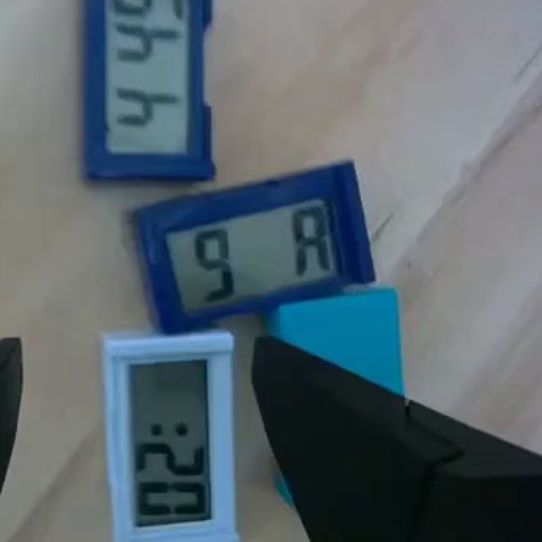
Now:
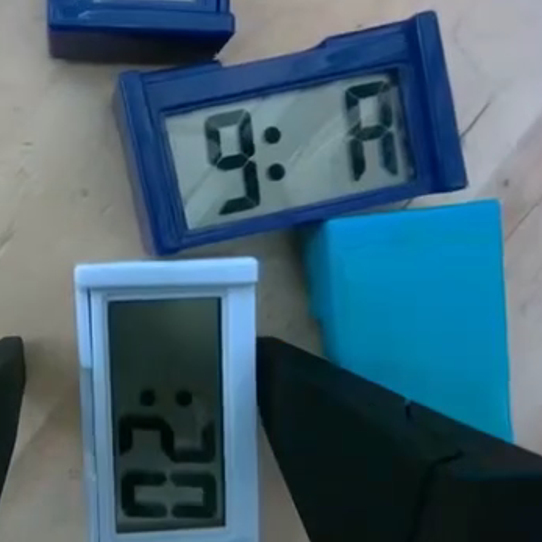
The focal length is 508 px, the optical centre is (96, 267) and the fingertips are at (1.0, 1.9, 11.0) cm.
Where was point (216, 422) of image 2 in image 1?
[204, 446]
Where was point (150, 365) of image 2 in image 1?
[158, 408]
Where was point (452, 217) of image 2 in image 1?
[364, 302]
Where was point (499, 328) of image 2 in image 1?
[398, 375]
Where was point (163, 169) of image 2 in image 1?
[166, 270]
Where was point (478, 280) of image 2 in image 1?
[384, 343]
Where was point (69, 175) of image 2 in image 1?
[97, 268]
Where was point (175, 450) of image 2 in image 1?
[175, 467]
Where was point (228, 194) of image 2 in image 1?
[211, 287]
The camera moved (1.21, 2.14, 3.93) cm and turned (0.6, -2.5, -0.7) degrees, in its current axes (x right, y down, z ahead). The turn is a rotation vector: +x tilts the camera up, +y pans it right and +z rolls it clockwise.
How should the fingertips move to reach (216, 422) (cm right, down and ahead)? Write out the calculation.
Same point in image 1: (204, 446)
Lens distortion: small
Corrected for the turn = (204, 446) rotated by (-0.6, 2.5, 0.7) degrees = (226, 455)
Shift in y = 455 − 422 = 33 px
Pixels from centre = 455 − 267 = 188 px
Depth = (focal length × move down − pixels from centre × move ahead) / shift = (508 × 2.14 − 188 × 3.93) / 33 = (1087.12 − 738.84) / 33 = 348.28 / 33 = 10.6 cm
Right of the camera = (x − centre x) × depth / focal length = (216 − 96) × 10.6 / 508 = 2.5 cm
Down from the camera = (y − centre y) × depth / focal length = (422 − 267) × 10.6 / 508 = 3.2 cm
Offset = (right, down, depth) − fingertips = (2.5, 3.2, 10.6) − (1.0, 1.9, 11.0) = (1.5, 1.3, -0.4) cm
Between the fingers? maybe
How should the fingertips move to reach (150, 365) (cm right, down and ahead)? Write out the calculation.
Same point in image 1: (158, 408)
Lens distortion: small
Corrected for the turn = (158, 408) rotated by (-0.6, 2.5, 0.7) degrees = (179, 416)
Shift in y = 416 − 365 = 51 px
Pixels from centre = 416 − 267 = 149 px
Depth = (focal length × move down − pixels from centre × move ahead) / shift = (508 × 2.14 − 149 × 3.93) / 51 = (1087.12 − 585.57) / 51 = 501.55 / 51 = 9.8 cm
Right of the camera = (x − centre x) × depth / focal length = (150 − 96) × 9.8 / 508 = 1.0 cm
Down from the camera = (y − centre y) × depth / focal length = (365 − 267) × 9.8 / 508 = 1.9 cm
Offset = (right, down, depth) − fingertips = (1.0, 1.9, 9.8) − (1.0, 1.9, 11.0) = (0.0, 0.0, -1.2) cm
Between the fingers? yes
